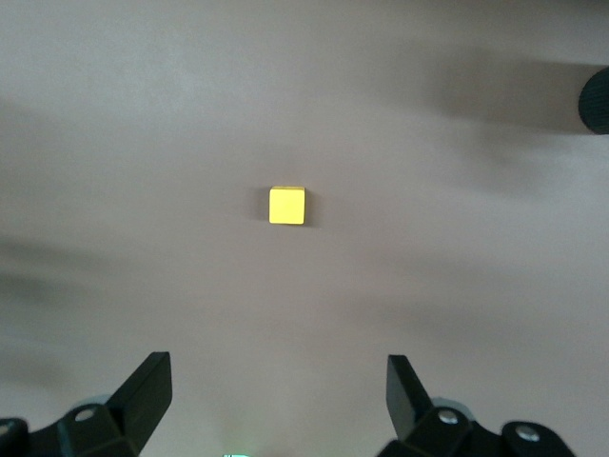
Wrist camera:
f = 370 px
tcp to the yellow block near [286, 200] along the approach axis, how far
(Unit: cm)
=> 37.3
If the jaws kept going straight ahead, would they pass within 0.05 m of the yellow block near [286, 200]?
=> no
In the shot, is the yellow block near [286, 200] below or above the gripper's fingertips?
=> above
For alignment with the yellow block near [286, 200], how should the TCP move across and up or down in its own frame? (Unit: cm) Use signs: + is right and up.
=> -1.4, 5.9
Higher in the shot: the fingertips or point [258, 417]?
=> the fingertips
